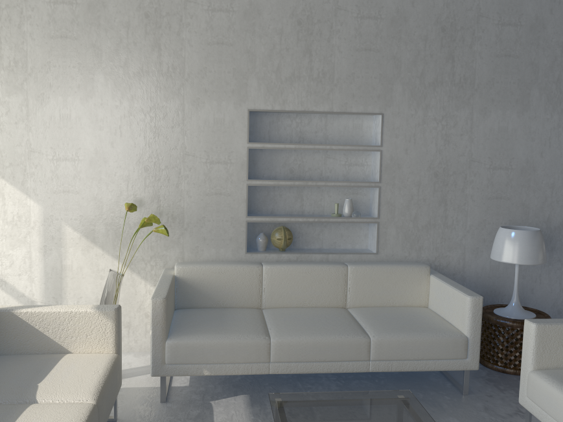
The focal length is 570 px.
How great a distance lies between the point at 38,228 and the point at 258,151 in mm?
1574

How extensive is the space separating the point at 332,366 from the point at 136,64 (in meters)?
2.27

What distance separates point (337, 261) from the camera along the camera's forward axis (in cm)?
404

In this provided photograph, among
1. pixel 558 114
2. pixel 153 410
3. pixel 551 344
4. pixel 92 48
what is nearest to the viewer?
pixel 551 344

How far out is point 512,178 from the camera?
4.12 m

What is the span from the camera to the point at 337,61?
3.89m

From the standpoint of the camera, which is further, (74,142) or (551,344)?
(74,142)

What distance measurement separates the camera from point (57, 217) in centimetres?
379

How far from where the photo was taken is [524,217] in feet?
13.7

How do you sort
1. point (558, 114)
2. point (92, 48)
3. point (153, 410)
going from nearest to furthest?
point (153, 410) → point (92, 48) → point (558, 114)

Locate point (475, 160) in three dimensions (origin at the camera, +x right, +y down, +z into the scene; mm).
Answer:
(1372, -360, 4076)

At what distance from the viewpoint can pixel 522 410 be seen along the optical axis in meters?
3.19

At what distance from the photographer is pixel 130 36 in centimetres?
373

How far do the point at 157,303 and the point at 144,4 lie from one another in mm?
1953

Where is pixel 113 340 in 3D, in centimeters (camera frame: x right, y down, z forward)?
(-84, 65, 289)

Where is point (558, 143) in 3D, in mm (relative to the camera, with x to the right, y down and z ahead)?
(1990, -486, 4133)

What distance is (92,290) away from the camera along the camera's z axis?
12.7ft

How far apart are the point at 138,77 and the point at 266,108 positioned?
2.82 ft

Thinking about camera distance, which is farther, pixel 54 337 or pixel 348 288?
pixel 348 288

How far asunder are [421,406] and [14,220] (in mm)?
2765

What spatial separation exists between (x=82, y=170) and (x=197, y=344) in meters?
1.46

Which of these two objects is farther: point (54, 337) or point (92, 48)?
point (92, 48)

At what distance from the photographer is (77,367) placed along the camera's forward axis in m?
2.64
